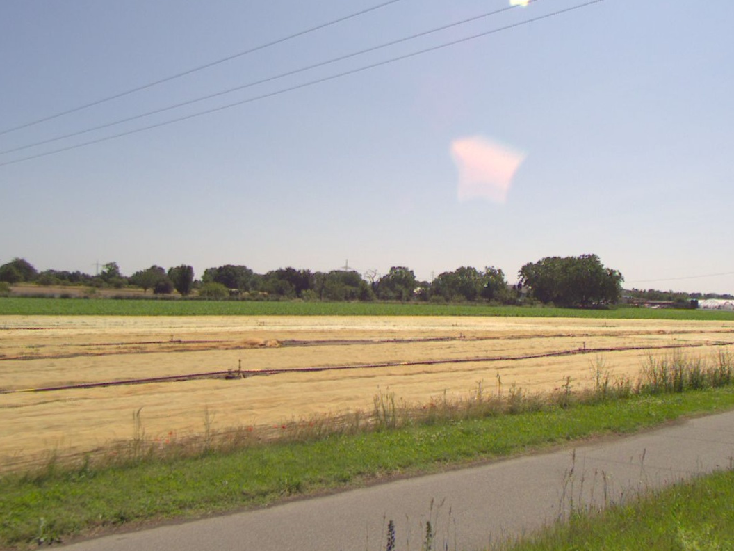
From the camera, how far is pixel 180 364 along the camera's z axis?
22.2m

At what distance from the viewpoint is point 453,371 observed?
22.1 meters

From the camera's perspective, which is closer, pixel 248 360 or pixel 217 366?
pixel 217 366

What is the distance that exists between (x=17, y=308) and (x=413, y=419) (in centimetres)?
7669

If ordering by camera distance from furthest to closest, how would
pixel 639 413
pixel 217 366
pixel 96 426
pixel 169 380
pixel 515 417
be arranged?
pixel 217 366 → pixel 169 380 → pixel 639 413 → pixel 515 417 → pixel 96 426

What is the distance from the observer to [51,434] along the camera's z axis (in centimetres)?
989

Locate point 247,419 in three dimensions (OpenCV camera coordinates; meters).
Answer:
(-1.92, 2.22, 10.93)

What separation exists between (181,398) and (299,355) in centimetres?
1198

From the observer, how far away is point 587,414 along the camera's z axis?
38.6 feet

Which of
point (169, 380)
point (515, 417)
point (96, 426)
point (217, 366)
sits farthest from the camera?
point (217, 366)

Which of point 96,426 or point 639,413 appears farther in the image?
point 639,413

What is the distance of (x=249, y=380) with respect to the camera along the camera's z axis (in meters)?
18.0

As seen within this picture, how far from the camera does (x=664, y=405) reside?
12.9m

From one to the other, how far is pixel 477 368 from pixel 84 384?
12.2 meters

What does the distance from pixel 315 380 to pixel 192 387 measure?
11.5 feet

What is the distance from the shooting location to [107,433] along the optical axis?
32.3ft

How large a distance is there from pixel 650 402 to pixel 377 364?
11.5 m

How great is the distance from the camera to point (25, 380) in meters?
17.7

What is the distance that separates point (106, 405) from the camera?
44.3ft

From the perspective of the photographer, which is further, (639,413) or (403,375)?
(403,375)

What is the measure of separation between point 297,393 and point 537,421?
652 centimetres

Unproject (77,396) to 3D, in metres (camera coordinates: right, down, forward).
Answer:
(-6.25, 2.53, 14.75)

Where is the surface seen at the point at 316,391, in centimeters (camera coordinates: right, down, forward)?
(-119, 265, 1623)
